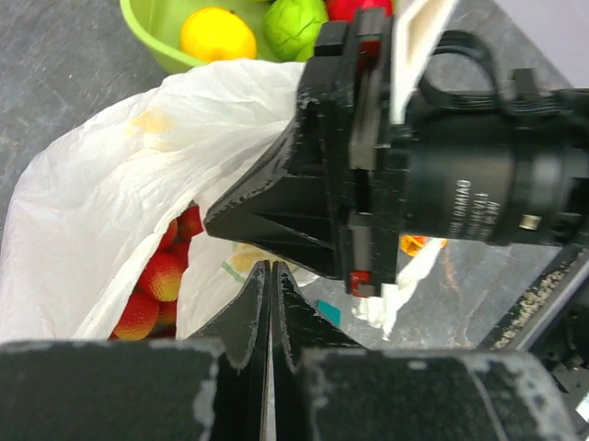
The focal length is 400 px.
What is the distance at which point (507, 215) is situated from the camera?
136 mm

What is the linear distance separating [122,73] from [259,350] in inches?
16.40

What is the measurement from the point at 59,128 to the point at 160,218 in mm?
250

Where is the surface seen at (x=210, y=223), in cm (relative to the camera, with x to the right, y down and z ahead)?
(-4.5, 0.2, 20.9)

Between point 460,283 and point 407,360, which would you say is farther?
point 460,283

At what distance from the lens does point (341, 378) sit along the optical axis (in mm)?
32

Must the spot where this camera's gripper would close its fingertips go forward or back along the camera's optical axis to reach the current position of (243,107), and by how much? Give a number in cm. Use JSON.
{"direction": "forward", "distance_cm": 6.5}

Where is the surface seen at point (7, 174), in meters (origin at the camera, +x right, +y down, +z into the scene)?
(-0.267, -0.043, 0.357)

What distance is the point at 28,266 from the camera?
0.691 feet

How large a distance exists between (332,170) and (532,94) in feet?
0.226

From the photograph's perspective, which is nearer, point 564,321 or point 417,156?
point 417,156

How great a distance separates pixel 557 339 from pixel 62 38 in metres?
0.619

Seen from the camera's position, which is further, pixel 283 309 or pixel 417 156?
pixel 417 156

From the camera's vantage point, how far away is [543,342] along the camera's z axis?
44.3 cm

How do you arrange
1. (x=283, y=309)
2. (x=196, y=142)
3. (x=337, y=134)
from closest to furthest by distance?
1. (x=283, y=309)
2. (x=337, y=134)
3. (x=196, y=142)

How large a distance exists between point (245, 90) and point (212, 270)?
111 millimetres

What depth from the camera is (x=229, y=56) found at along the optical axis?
380 millimetres

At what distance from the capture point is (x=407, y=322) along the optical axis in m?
0.414

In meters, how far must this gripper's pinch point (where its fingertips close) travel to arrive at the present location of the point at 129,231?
0.101

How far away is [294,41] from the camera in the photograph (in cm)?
39.6

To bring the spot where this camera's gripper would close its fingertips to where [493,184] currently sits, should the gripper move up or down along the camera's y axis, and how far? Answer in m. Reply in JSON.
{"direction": "up", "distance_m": 0.031}

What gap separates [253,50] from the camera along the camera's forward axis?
1.304 feet

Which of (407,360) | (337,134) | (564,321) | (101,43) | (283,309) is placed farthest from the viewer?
(564,321)

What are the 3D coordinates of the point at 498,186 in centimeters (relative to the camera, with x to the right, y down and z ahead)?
(6.6, -1.1, 13.2)

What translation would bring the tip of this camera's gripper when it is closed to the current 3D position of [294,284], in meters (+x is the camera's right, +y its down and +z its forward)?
(0.008, 0.000, -0.029)

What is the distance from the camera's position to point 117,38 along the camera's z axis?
41.5cm

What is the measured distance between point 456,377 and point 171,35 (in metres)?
0.469
